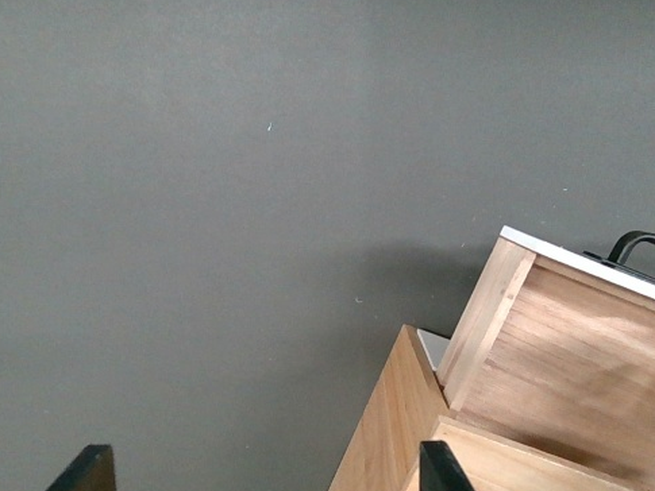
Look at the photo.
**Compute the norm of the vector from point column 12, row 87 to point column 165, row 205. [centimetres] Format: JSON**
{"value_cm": 19.5}

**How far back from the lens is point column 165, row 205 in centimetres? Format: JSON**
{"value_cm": 55.4}

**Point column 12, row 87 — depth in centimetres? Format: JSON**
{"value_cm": 53.2}

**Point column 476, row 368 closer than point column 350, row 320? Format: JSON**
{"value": true}

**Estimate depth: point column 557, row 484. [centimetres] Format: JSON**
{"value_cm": 38.0}

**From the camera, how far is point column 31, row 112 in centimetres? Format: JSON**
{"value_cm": 53.6}

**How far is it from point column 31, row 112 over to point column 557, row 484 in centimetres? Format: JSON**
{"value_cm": 59.2}

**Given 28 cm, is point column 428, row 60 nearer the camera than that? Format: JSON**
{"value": false}

